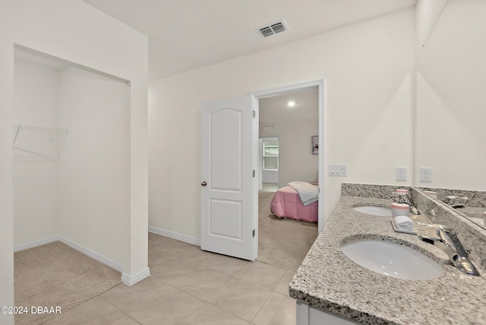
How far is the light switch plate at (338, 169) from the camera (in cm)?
209.6
